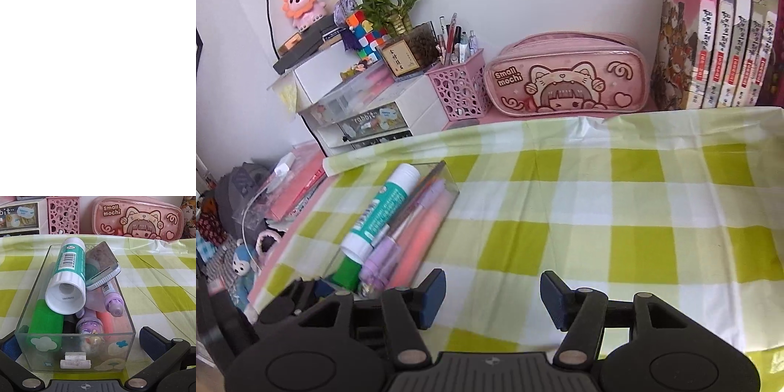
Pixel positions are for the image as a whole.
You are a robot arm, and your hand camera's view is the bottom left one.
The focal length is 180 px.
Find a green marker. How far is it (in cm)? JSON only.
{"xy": [45, 321], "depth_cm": 12.6}
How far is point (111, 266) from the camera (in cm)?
15.3
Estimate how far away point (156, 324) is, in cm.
17.3
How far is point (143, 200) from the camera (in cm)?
34.9
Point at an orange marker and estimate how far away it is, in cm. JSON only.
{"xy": [104, 321], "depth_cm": 13.5}
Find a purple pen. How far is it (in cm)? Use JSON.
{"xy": [113, 300], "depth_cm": 11.9}
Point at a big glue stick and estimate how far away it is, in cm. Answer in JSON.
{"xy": [68, 280], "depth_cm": 12.6}
